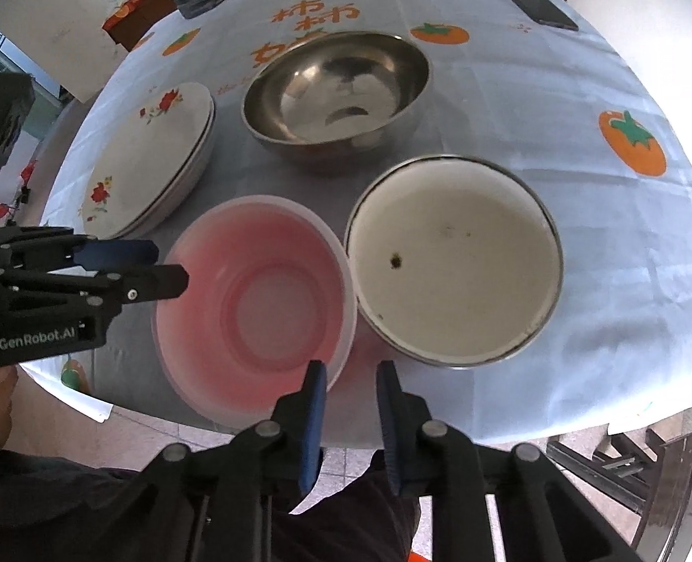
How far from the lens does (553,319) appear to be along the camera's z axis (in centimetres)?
15.6

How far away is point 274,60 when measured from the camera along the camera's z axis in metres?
0.19

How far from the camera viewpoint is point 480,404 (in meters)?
0.15

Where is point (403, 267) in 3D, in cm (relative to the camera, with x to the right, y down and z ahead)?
(3.5, -0.8, 18.6)

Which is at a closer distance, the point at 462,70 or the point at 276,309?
the point at 276,309

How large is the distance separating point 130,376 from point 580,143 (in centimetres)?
43.2

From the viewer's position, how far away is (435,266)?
0.18 meters

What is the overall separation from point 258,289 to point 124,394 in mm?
173

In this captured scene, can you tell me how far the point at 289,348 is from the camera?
183mm

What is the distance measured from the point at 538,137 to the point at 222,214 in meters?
0.23

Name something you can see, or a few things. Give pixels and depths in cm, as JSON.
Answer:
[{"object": "pink plastic bowl", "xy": [256, 301], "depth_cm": 19.0}, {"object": "white bowl", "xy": [452, 262], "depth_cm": 18.0}]

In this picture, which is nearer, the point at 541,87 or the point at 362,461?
the point at 541,87

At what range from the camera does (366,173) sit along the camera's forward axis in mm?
210

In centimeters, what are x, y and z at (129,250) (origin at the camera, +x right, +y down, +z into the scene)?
(-13.6, -2.1, 16.0)

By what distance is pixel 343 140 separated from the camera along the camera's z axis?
150 mm

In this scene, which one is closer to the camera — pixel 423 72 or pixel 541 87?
pixel 423 72

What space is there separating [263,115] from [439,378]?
207mm

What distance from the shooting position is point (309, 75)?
0.20 m
